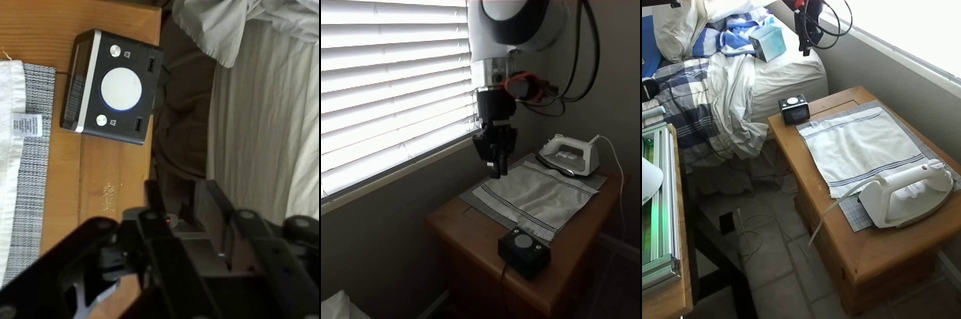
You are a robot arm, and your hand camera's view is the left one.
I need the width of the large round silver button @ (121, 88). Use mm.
39 mm.
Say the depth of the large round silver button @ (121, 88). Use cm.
30.6 cm.
